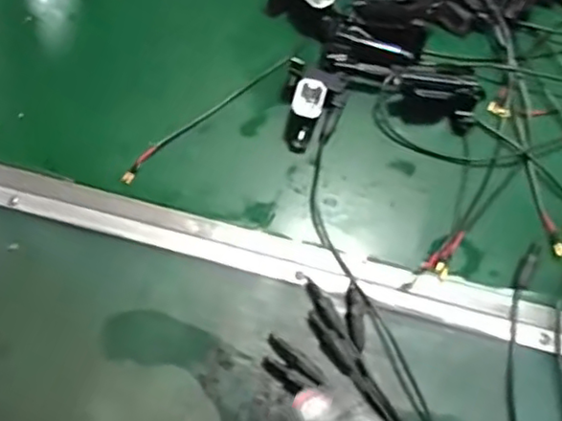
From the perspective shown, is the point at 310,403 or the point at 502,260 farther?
the point at 502,260

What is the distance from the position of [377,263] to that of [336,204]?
0.065m

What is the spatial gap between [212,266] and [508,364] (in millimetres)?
247

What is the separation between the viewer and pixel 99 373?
1.595 ft

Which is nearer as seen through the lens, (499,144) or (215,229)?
(215,229)

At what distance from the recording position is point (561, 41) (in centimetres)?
68.7

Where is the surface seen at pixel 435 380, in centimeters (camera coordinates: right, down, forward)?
(11.7, 13.0, 50.4)

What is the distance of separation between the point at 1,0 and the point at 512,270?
75.1cm

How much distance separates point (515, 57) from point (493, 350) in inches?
12.00

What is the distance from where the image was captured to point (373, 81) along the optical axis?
61.3 cm

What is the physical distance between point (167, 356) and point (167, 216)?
0.123 m

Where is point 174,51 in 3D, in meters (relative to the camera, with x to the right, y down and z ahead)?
(-0.111, -0.167, 0.638)

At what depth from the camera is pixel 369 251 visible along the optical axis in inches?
21.88

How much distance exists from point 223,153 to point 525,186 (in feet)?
0.919

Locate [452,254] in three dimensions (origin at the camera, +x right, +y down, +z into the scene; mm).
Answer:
(146, 37, 560)

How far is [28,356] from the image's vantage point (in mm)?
488

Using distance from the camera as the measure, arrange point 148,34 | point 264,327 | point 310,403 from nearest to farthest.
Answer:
point 310,403 → point 264,327 → point 148,34

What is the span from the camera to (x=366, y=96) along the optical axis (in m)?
0.623

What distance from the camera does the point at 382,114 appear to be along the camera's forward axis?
0.622 metres

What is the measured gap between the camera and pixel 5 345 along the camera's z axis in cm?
49.1

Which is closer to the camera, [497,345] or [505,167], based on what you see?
[497,345]

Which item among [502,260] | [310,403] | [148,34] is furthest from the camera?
[148,34]

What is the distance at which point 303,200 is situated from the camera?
57.3 centimetres
